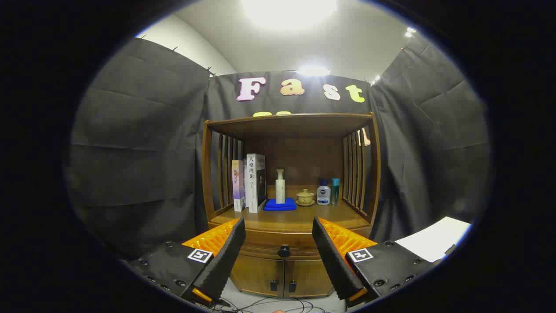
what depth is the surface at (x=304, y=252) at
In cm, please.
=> 33.4 centimetres
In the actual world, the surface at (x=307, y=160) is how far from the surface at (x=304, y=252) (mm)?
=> 490 millimetres
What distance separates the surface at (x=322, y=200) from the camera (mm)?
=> 591 millimetres
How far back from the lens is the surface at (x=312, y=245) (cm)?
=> 34.0 centimetres
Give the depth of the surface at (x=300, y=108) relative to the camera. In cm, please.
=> 129.1 centimetres
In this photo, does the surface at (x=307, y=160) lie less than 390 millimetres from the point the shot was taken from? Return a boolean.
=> false
